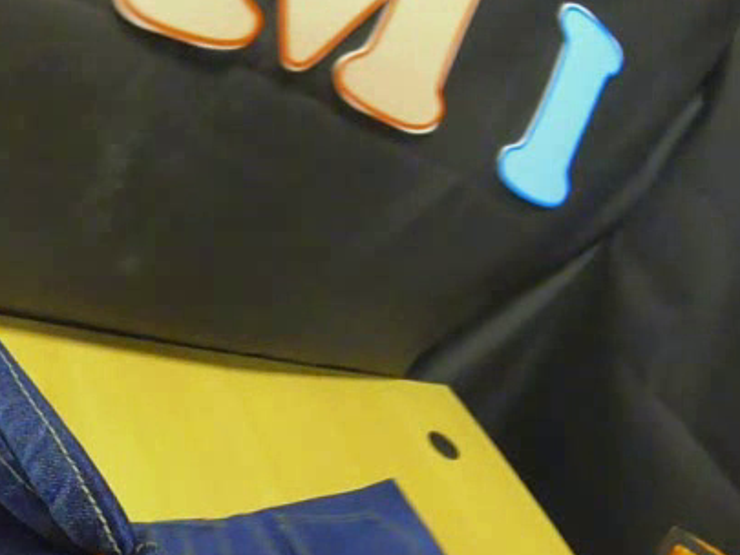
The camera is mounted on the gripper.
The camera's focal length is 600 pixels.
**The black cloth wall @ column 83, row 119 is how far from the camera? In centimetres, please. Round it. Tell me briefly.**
Its depth is about 37 centimetres.

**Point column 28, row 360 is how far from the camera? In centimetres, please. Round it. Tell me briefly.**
Its depth is about 44 centimetres.

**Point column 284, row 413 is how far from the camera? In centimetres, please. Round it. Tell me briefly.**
Its depth is about 61 centimetres.

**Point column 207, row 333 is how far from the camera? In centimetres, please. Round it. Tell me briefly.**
Its depth is about 59 centimetres.

